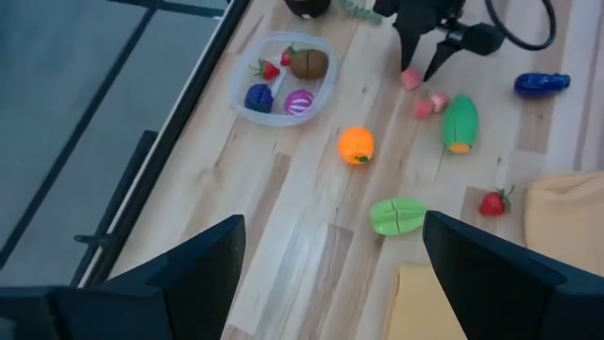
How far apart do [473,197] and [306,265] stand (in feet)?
0.842

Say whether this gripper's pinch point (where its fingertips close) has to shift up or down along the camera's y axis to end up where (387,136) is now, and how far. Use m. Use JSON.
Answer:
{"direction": "up", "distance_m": 0.078}

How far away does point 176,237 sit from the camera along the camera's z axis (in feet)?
1.644

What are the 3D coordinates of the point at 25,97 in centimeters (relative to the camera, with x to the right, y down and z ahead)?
(-181.2, -49.1, 196.6)

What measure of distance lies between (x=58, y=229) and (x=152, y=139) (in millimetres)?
1147

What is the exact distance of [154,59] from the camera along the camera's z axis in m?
1.835

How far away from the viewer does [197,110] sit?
0.578 meters

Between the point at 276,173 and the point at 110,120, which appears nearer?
the point at 276,173

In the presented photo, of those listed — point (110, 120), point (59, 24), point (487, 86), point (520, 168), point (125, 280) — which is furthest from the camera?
point (59, 24)

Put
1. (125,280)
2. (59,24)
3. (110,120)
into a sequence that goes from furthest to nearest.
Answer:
1. (59,24)
2. (110,120)
3. (125,280)

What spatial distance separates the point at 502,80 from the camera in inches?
18.82

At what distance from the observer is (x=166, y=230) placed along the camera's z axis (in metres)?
0.509

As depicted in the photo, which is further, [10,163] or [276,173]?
[10,163]

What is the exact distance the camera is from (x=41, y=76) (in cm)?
200.3

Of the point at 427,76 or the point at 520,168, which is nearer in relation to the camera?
the point at 520,168

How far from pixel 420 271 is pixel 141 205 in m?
0.461

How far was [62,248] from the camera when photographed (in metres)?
1.544

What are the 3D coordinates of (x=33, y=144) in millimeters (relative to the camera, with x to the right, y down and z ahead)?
(-1635, -171, 1822)

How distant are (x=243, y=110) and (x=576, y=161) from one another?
49.2 cm

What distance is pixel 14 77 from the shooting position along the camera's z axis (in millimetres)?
2050

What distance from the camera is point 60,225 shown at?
1593 millimetres

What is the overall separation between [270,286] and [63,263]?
63.15 inches

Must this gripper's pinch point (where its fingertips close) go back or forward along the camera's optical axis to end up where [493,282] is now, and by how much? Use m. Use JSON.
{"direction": "back", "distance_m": 0.038}

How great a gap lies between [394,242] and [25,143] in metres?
2.323

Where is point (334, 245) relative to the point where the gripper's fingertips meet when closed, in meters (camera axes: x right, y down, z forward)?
(0.033, 0.086, 0.337)

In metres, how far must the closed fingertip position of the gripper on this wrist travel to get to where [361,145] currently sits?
0.347

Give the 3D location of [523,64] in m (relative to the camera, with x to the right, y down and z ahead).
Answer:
(0.346, -0.172, 0.480)
